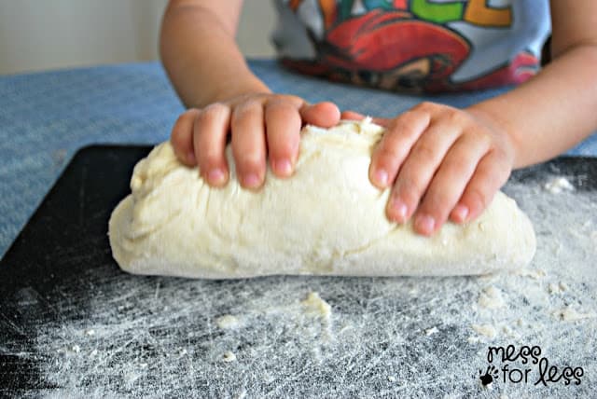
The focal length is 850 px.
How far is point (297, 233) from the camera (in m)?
0.413
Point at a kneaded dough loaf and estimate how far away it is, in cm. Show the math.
Location: (299, 220)
Opposite edges: (113, 213), (531, 231)
Span in the image = √((531 − 113)² + (231 − 213)²) = 418 px
True span ≈ 20.5 cm
Depth = focal length × true span ÷ span in the image = 850 × 20.5 ÷ 418 = 41.7 cm
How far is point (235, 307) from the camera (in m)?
0.420
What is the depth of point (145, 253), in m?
0.421
